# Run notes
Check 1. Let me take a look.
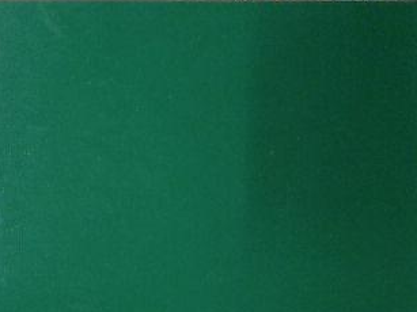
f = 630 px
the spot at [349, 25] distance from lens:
254 mm
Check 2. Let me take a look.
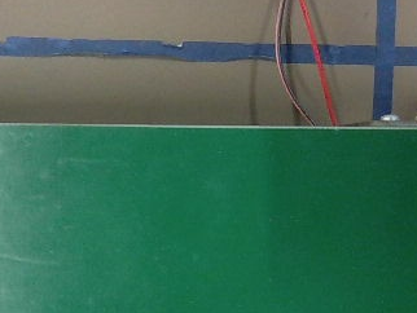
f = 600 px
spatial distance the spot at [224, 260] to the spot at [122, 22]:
138 mm
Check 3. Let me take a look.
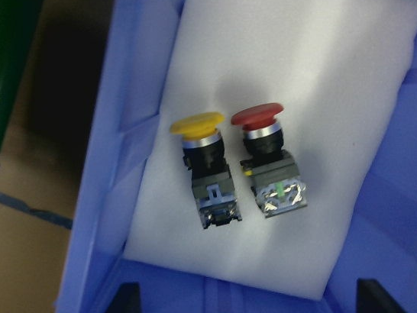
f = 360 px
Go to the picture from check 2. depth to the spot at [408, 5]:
322 mm
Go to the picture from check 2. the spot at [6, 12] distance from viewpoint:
309 mm
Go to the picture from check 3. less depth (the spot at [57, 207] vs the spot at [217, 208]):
the spot at [217, 208]
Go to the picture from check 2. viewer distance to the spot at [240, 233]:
251 mm
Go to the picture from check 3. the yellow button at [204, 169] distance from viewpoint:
250 mm
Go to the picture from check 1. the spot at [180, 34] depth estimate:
247 mm
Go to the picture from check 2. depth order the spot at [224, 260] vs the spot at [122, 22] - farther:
the spot at [122, 22]
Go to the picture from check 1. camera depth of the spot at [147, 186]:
251 mm
